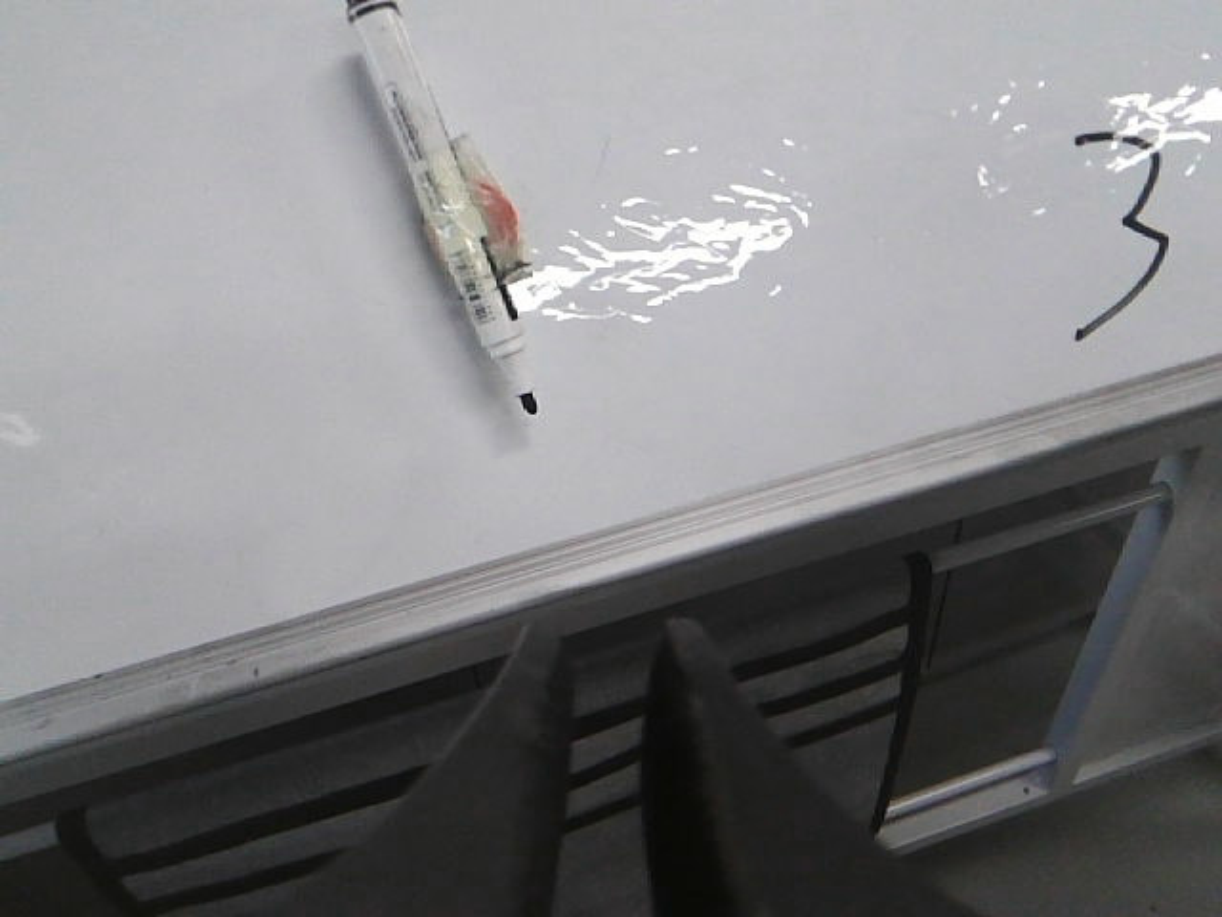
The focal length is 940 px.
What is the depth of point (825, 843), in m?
0.070
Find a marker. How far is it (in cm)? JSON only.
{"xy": [455, 224], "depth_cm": 28.9}
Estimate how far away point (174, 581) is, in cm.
30.6
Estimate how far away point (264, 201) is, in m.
0.300
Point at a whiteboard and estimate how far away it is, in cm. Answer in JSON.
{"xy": [829, 237], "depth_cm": 33.8}
